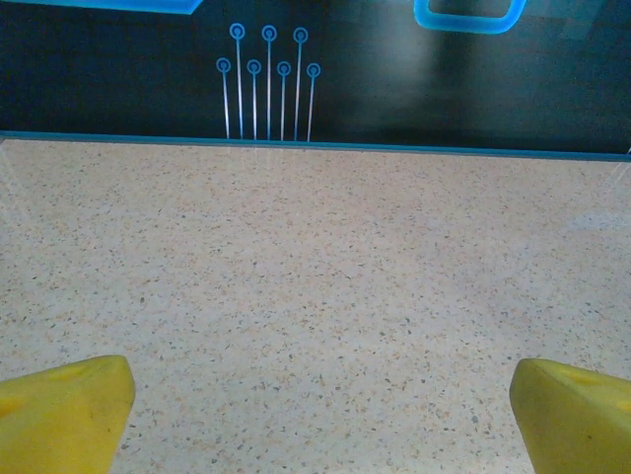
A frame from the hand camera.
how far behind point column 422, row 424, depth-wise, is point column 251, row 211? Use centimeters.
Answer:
About 14.7 cm.
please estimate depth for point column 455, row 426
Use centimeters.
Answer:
Point column 455, row 426 sits about 24.7 cm away.
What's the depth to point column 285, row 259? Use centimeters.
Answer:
34.8 cm, roughly.
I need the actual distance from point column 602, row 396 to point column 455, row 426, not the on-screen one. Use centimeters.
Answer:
Best guess: 20.3 cm.
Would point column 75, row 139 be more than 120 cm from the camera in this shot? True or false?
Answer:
False.
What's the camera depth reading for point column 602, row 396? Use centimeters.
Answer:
7.0 cm or so.
